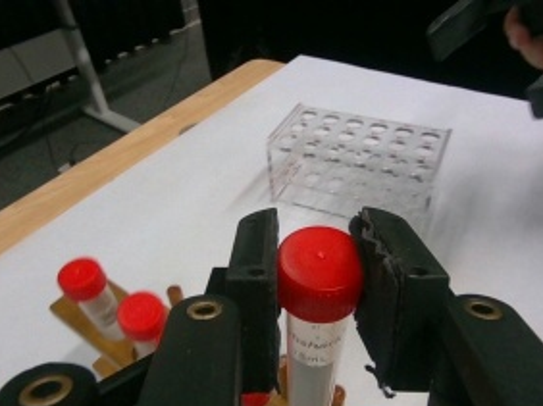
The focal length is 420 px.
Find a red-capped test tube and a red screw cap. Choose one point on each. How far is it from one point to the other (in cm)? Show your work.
Red-capped test tube: pixel (81, 276), depth ≈ 20.1 cm
Red screw cap: pixel (320, 264), depth ≈ 8.3 cm
Difference across the image ≈ 10.4 cm
Depth difference = 20.1 - 8.3 = 11.8 cm
Total distance = √(difference across the image² + depth difference²) = √(10.4² + 11.8²) = 15.7 cm
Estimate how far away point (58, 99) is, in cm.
206.0
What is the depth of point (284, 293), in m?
0.09
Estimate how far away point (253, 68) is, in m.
0.73
